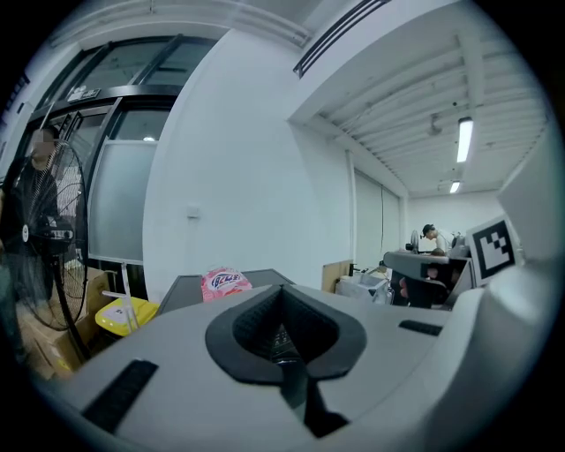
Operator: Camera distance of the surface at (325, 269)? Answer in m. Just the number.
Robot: 1.485
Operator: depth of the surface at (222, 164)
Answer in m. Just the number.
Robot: 1.006
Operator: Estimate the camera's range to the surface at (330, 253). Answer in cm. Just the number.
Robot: 156.6
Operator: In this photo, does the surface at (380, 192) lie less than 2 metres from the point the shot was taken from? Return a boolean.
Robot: False
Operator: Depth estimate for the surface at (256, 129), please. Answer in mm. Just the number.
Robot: 1145
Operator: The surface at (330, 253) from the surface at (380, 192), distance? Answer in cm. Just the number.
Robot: 243.9
